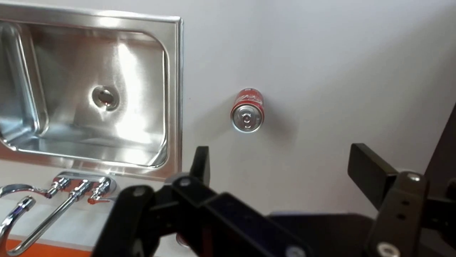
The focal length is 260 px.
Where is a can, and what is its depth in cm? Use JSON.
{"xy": [247, 111], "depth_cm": 43.5}
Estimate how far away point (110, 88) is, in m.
0.656
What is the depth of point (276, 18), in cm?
46.2
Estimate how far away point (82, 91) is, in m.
0.672
